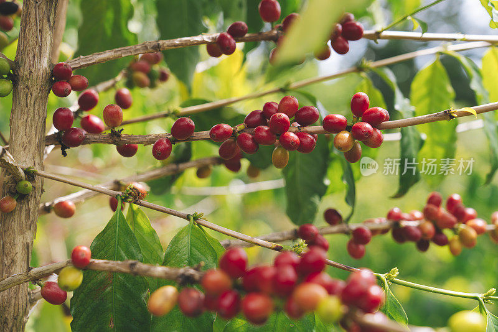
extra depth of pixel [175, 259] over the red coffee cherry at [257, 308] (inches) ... 4.3
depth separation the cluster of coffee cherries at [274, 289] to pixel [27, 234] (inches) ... 4.3
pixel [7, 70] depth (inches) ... 12.4
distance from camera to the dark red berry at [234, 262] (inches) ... 9.1
